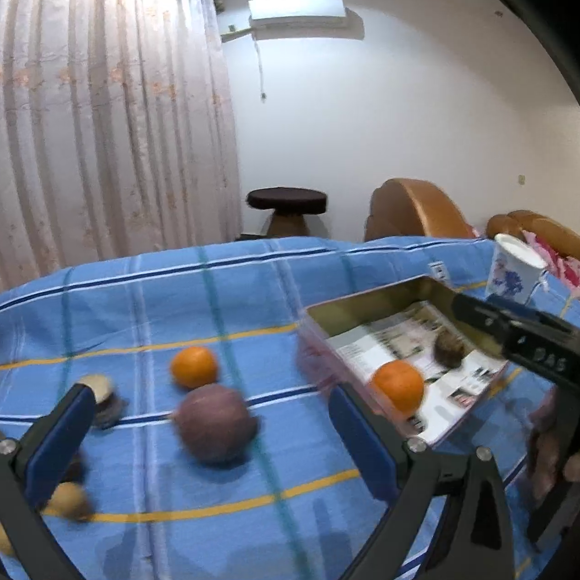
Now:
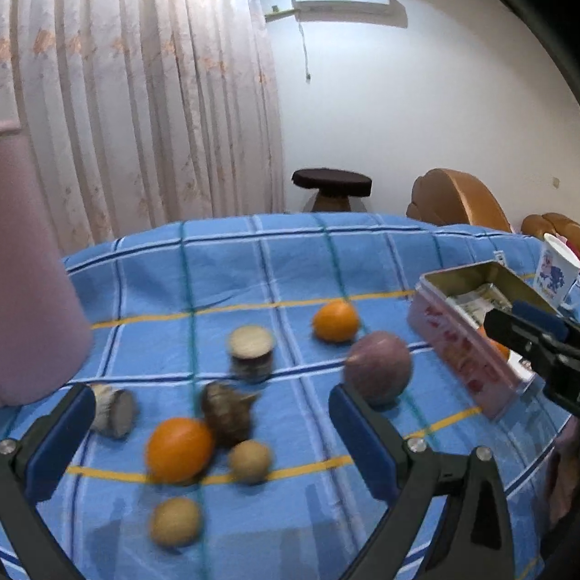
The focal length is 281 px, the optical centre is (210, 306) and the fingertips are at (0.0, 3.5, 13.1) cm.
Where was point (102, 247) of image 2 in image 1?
[7, 294]
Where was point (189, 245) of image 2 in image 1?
[71, 291]
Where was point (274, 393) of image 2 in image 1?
[114, 440]
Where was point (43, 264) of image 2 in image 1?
out of view
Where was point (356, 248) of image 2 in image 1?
[238, 282]
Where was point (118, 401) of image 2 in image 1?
out of view
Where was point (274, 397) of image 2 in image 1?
[113, 444]
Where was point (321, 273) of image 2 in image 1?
[197, 312]
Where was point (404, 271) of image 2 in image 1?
[302, 300]
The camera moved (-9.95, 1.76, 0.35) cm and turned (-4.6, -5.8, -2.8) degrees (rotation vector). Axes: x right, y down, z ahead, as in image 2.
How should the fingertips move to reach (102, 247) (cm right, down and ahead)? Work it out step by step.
Match in image 1: (7, 294)
Lens distortion: too large to triangulate
Depth by eye ~ 30.6 cm
Right of the camera ~ -12.6 cm
Down from the camera ~ -6.9 cm
From the fingertips = (right, down, depth) - fingertips = (-12.6, -6.9, 30.6) - (0.0, 3.5, 13.1) = (-12.6, -10.4, 17.5) cm
Between the fingers? no
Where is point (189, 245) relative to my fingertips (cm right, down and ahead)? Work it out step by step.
Match in image 1: (71, 291)
Lens distortion: too large to triangulate
Depth by eye ~ 28.6 cm
Right of the camera = (x - centre x) * depth / focal length = (189 - 210) * 28.6 / 281 = -2.1 cm
Down from the camera = (y - centre y) * depth / focal length = (245 - 306) * 28.6 / 281 = -6.2 cm
From the fingertips = (right, down, depth) - fingertips = (-2.1, -6.2, 28.6) - (0.0, 3.5, 13.1) = (-2.1, -9.7, 15.5) cm
Between the fingers? no
